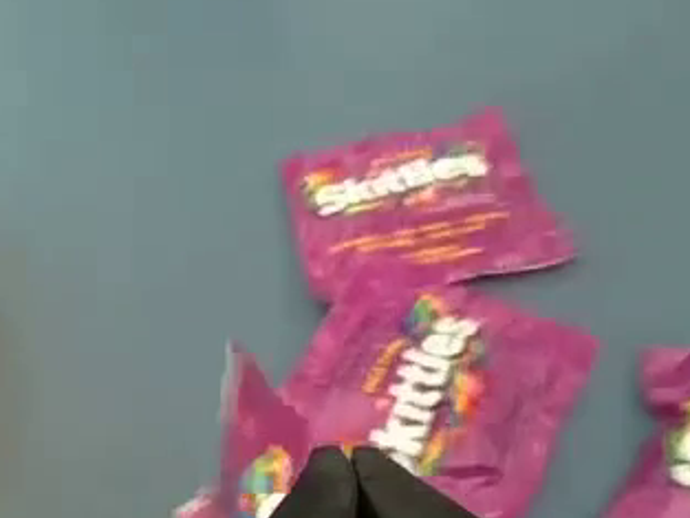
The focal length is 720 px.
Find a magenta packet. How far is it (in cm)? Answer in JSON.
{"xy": [417, 208], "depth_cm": 23.5}
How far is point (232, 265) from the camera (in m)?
0.236
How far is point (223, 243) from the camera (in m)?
0.243
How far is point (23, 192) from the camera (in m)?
0.274
